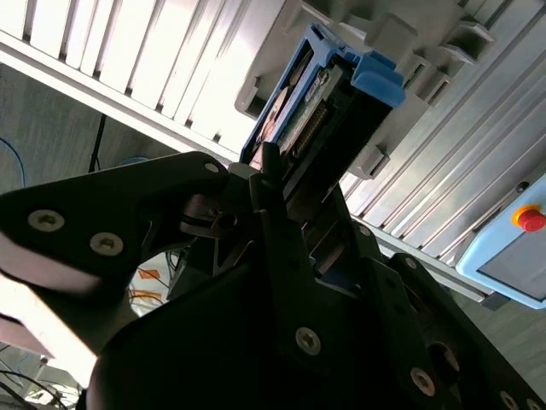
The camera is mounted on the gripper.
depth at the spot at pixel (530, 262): 50 centimetres
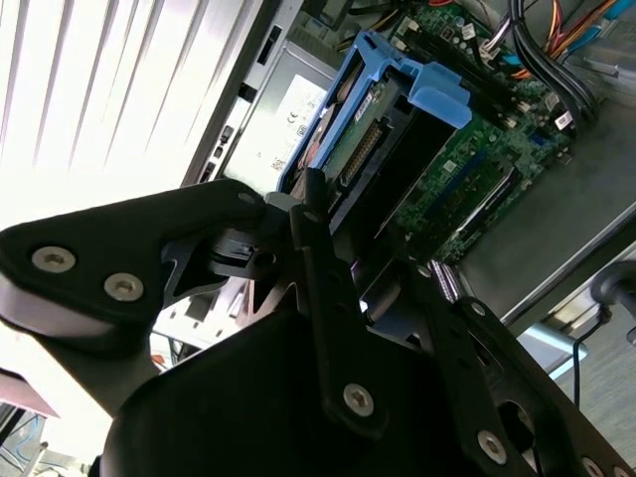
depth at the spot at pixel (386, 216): 14 centimetres
